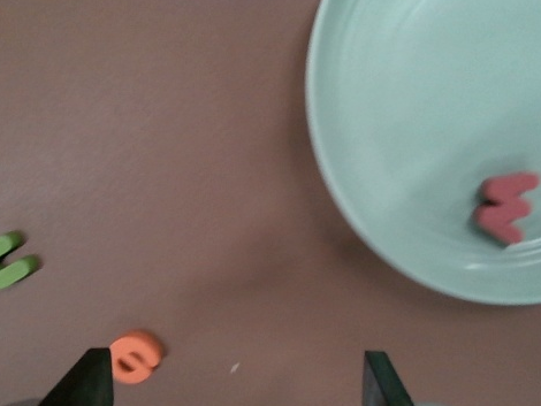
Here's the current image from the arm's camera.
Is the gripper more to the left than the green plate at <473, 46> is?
yes
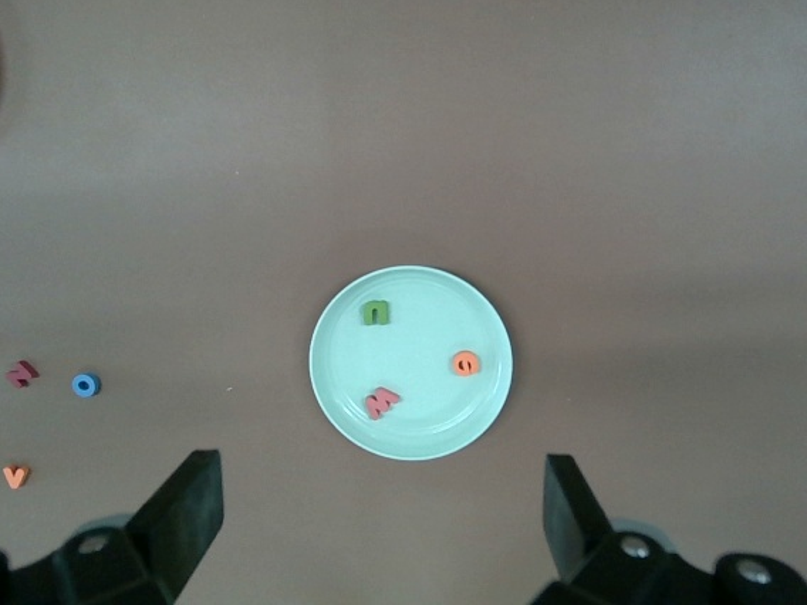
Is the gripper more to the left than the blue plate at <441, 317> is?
yes
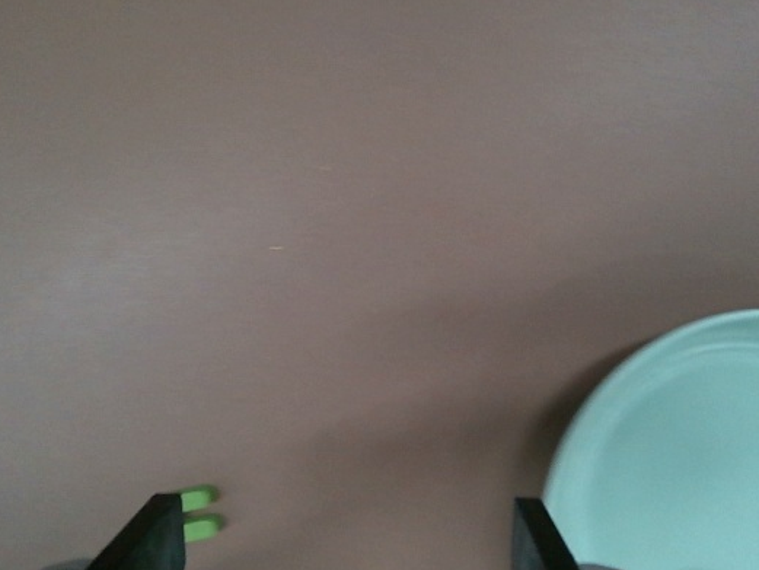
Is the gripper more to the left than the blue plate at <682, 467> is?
yes
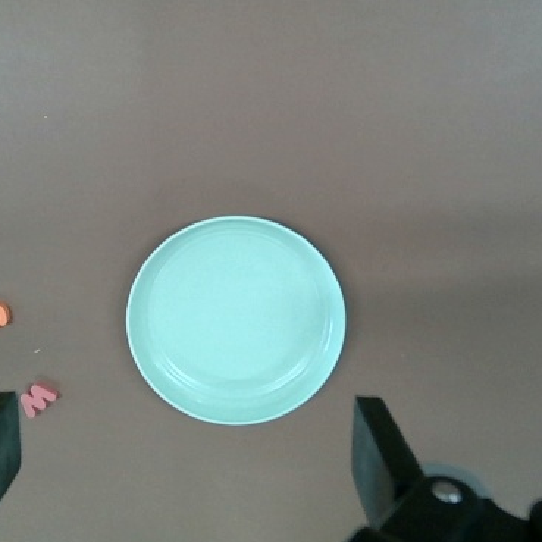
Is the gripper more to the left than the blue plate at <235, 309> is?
yes
